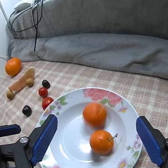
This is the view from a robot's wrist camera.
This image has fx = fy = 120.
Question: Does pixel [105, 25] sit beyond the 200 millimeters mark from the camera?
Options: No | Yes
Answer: Yes

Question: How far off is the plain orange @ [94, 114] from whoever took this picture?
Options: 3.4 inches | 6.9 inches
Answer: 6.9 inches

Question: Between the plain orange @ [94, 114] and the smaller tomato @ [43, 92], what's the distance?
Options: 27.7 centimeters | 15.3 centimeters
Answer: 15.3 centimeters

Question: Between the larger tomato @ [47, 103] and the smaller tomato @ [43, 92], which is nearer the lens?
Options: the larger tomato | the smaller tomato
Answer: the larger tomato

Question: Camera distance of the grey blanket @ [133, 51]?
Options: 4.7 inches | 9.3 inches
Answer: 9.3 inches

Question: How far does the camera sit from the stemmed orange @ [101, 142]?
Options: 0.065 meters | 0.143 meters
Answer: 0.143 meters

